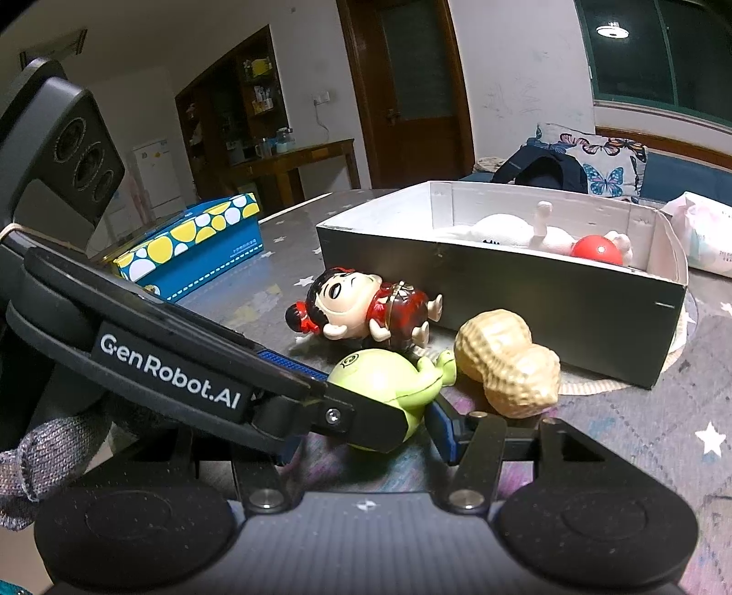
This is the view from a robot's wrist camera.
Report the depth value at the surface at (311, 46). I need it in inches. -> That's 83.0 inches.
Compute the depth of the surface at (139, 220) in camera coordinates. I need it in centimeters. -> Roughly 360.8 centimeters from the viewpoint.
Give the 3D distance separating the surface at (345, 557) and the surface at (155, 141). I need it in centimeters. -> Best guess: 490.1 centimeters.
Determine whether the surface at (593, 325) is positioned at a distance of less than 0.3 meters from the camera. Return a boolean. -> True
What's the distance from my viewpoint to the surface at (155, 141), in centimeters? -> I'd say 336.7 centimeters.
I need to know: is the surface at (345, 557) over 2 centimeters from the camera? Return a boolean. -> True
